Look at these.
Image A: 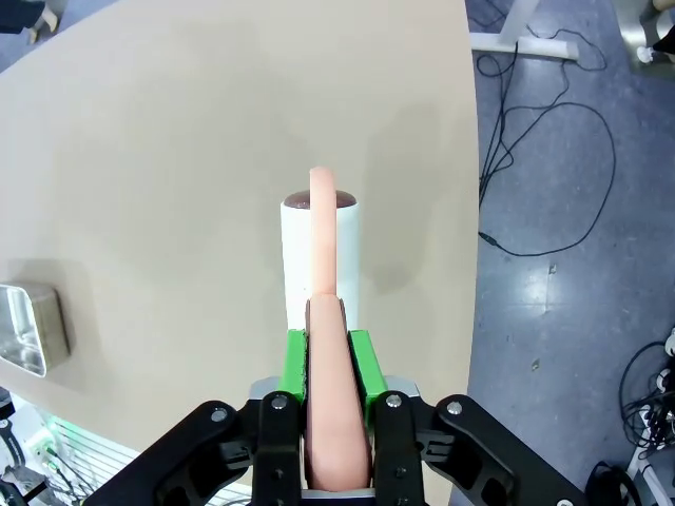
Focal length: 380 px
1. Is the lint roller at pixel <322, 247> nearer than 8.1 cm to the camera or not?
No.
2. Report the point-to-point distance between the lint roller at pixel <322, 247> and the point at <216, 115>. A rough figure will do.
23 cm.
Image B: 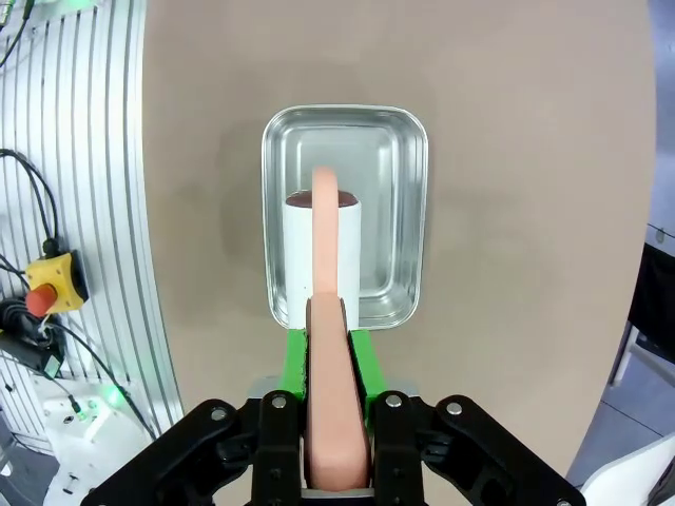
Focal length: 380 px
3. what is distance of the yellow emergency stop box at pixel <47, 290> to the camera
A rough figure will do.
41 cm.
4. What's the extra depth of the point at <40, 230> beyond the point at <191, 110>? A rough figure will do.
15 cm.
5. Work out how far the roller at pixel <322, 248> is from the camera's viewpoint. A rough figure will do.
18 cm.
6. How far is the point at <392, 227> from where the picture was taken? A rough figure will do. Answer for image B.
35 cm.
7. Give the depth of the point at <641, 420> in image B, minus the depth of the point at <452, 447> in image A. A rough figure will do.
133 cm.
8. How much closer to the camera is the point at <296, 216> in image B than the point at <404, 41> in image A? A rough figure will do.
9 cm.
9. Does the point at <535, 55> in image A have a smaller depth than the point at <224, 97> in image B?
No.
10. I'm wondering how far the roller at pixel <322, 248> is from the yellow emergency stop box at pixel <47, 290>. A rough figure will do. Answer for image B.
46 cm.
